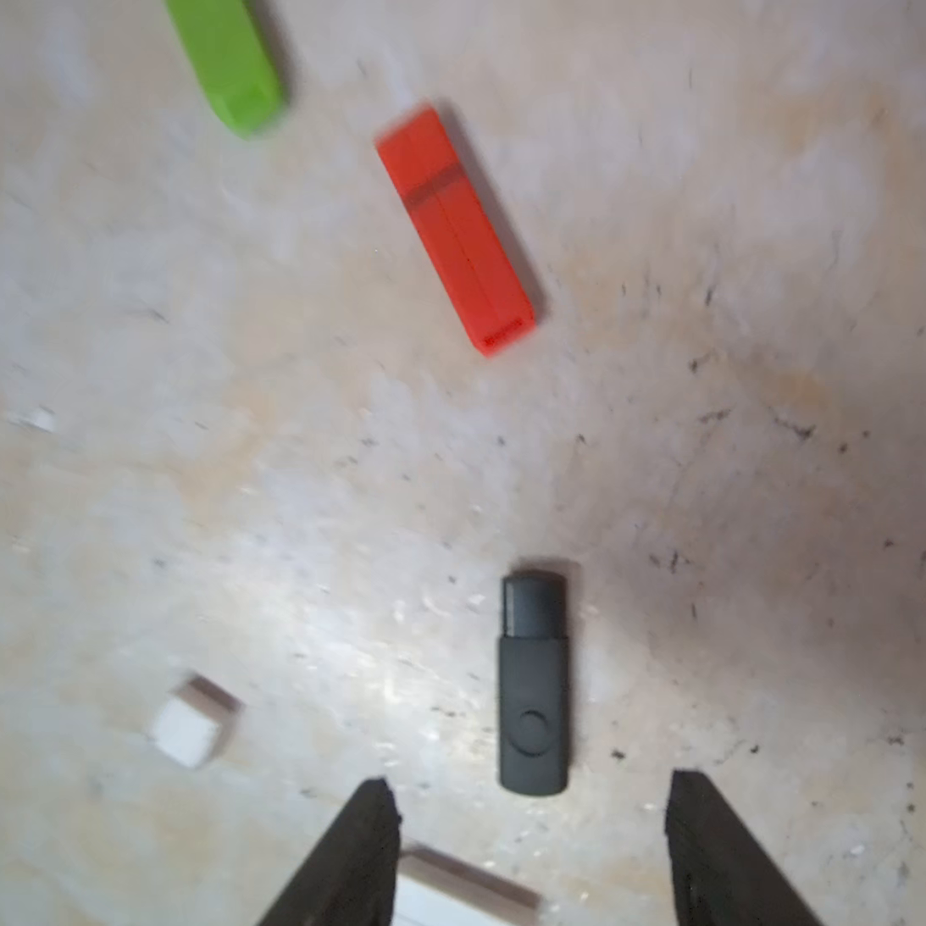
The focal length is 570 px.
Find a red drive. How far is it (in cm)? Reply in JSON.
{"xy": [454, 230], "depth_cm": 14.0}
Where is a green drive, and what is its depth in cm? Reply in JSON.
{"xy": [225, 61], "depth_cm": 14.3}
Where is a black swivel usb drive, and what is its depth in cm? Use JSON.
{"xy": [535, 684], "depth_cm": 14.6}
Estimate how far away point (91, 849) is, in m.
0.182
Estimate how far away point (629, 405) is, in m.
0.145
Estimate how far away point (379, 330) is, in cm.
15.2
